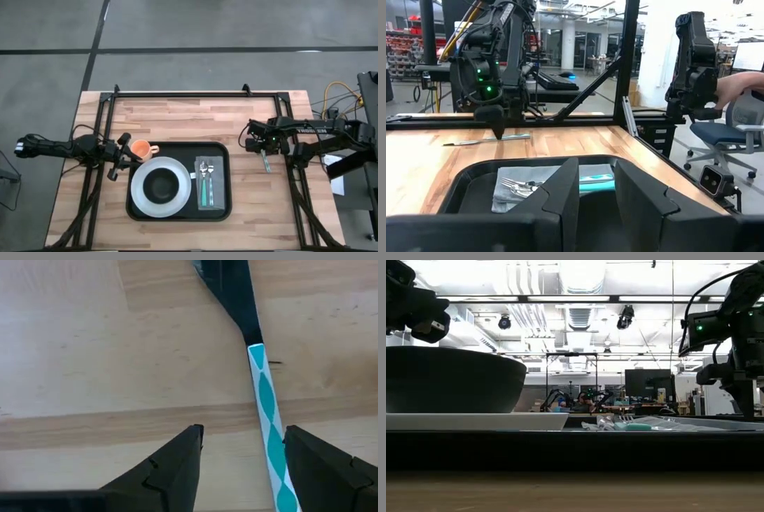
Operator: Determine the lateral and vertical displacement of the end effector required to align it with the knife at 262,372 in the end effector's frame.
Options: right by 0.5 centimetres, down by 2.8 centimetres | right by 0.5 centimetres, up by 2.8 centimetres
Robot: right by 0.5 centimetres, up by 2.8 centimetres
